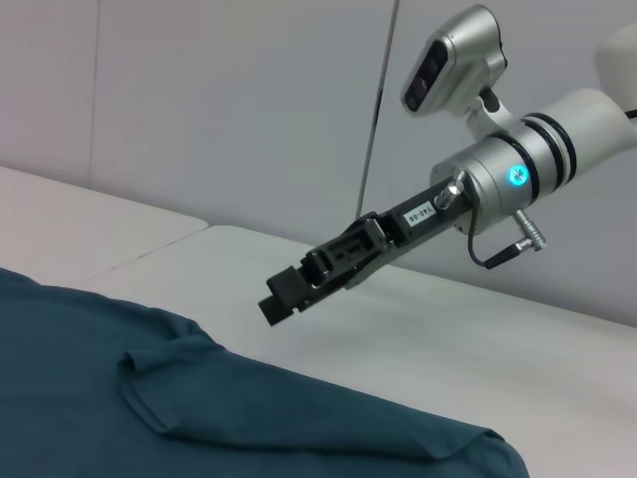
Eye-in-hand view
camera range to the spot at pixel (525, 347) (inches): 24.6
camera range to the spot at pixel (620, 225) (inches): 28.4
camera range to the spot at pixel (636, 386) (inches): 22.9
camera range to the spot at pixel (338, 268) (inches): 17.5
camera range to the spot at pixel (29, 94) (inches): 35.7
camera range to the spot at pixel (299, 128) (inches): 31.5
